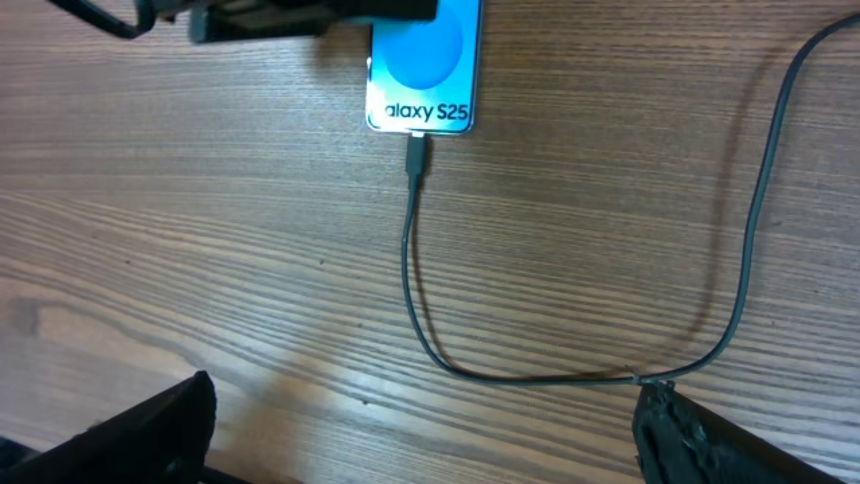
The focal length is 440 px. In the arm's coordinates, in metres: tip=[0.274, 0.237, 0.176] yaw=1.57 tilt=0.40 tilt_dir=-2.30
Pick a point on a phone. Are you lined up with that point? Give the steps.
Phone: pixel (422, 62)
Going straight down, the gripper lands at: (518, 248)
Gap right in the picture ≈ -0.060 m
Gap up in the picture ≈ 0.112 m
Picture right, in the arm's axes = (cos(yaw), sin(yaw)) = (cos(1.57), sin(1.57)) = (0.001, 1.000)
Picture up, in the arm's axes = (-sin(yaw), cos(yaw)) = (-1.000, 0.001)
Move = gap right × picture right + gap up × picture up = -0.060 × (0.001, 1.000) + 0.112 × (-1.000, 0.001) = (-0.112, -0.060) m
Goal = tip + move = (0.274, 0.237) + (-0.112, -0.060) = (0.162, 0.177) m
Length of the move = √((-0.112)² + (-0.060)²) = 0.127 m
Lined up (within 0.02 m)? 0.127 ≥ 0.02, so no
